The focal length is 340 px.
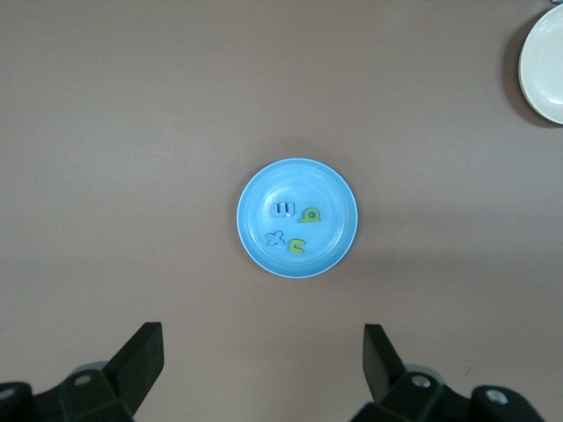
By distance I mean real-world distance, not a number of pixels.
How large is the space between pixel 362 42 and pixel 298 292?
0.440 m

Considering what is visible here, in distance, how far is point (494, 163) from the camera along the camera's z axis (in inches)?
23.36

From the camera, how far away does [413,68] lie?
574 millimetres

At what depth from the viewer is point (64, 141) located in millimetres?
566

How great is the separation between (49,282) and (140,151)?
0.914 ft

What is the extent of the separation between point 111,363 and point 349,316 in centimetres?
53.8

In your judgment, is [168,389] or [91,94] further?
[168,389]

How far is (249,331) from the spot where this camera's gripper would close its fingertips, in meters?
0.467

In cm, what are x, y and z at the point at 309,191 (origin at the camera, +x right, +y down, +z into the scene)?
(4.2, -4.0, 58.0)

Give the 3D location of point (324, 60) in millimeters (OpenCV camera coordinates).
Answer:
(67, -259, 568)

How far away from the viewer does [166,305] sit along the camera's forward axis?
59.7 cm

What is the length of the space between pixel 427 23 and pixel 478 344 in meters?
0.574

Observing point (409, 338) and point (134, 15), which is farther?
point (409, 338)

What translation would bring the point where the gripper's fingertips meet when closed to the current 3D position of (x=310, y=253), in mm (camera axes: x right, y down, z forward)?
(56, 5, 423)

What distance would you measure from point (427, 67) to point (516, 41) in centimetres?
16.0

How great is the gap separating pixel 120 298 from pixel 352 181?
1.481 ft

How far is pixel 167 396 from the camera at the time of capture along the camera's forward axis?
0.613 metres

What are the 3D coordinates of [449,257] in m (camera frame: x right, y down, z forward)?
(0.295, 0.075, 0.604)

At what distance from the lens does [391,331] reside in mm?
613

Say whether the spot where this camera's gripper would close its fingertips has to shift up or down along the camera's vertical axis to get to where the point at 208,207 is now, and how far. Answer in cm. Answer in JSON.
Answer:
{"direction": "up", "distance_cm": 7.4}

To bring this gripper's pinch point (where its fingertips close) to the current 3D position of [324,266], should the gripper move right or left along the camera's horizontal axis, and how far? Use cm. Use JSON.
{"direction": "right", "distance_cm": 7.7}

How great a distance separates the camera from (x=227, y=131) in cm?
57.4

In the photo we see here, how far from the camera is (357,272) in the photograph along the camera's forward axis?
0.601 m

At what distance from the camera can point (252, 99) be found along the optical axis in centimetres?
57.1

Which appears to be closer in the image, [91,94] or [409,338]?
[91,94]
